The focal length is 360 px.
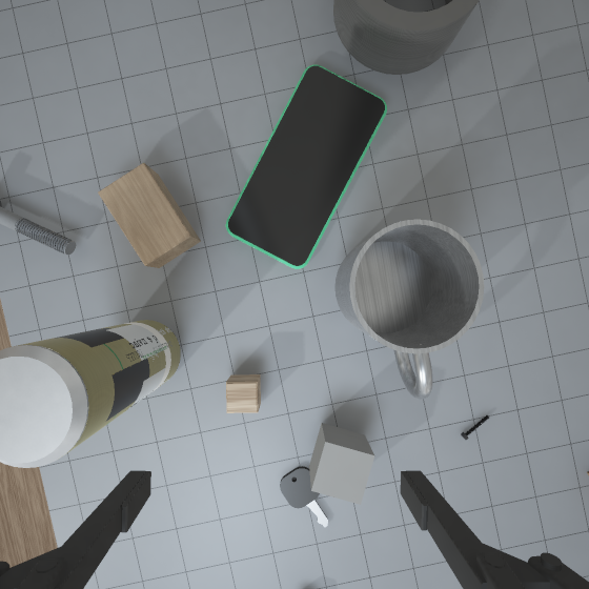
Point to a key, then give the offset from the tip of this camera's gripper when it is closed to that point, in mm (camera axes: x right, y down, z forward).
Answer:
[302,492], offset (13, 82, 140)

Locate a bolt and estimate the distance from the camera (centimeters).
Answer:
[474, 427], 28.1 centimeters

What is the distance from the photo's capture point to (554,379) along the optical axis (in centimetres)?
28.4

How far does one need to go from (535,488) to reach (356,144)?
305 millimetres

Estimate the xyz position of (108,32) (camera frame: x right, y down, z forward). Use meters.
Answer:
(-0.145, -0.205, 0.280)

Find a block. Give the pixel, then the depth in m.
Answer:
(149, 217), 0.254 m

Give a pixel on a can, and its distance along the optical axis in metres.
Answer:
[77, 386], 0.152 metres

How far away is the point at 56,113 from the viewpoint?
0.281 meters

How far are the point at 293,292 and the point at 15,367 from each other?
18.0cm

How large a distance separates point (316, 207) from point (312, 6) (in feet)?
0.519

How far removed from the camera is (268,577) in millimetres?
287

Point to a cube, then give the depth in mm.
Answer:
[243, 393], 261 mm

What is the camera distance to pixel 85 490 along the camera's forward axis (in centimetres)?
28.6

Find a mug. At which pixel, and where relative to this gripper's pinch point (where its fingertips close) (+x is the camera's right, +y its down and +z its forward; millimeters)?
(411, 293), offset (98, -75, 137)

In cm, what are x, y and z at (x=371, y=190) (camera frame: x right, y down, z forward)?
(6.1, -8.1, 28.2)

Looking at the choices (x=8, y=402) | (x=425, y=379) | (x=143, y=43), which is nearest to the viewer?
(x=8, y=402)

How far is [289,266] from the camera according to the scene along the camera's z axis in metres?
0.278

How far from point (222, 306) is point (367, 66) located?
0.718 ft

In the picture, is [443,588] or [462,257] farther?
[443,588]

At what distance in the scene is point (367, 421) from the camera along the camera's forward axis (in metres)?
0.285

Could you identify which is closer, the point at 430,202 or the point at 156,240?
the point at 156,240

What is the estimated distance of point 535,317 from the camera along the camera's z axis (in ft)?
0.929

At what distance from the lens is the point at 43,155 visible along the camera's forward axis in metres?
0.282
